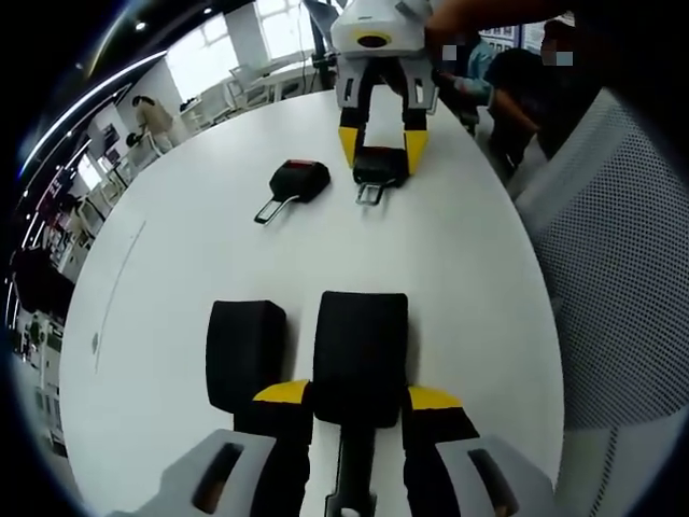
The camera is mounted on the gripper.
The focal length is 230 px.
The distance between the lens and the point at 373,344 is 4.5 in.
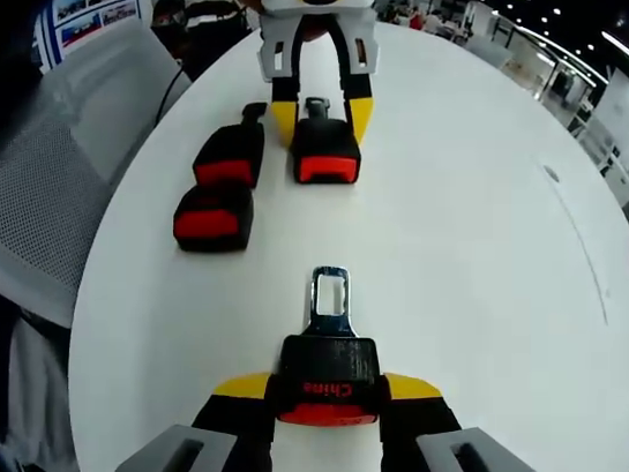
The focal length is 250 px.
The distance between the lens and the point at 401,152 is 9.2 in.
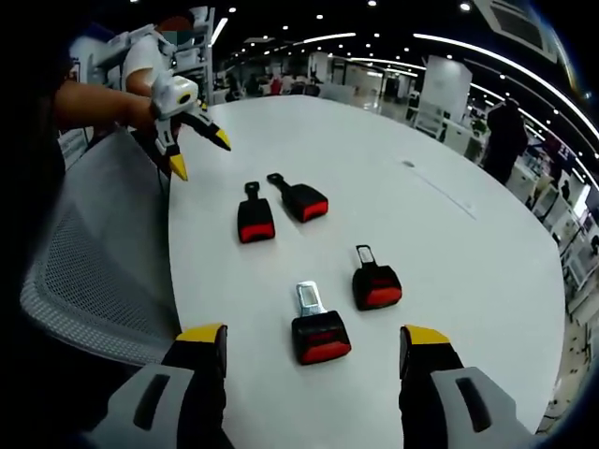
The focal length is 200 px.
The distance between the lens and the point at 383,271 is 8.5 in.
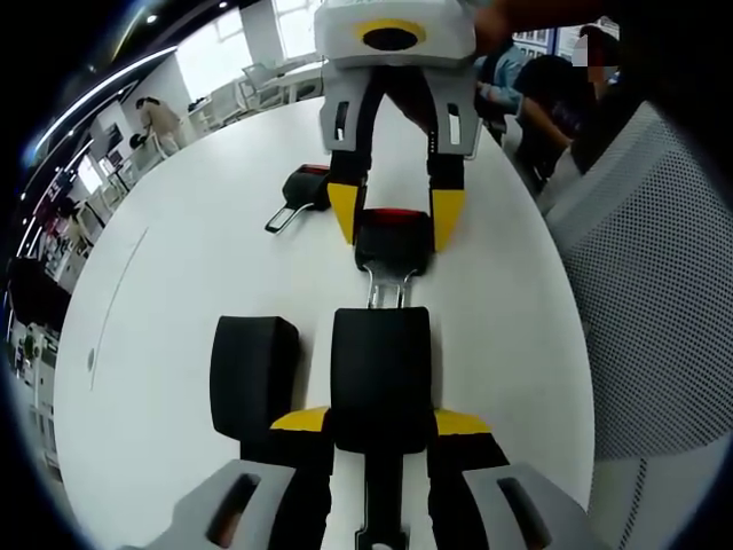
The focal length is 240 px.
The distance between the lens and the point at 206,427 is 4.8 in.
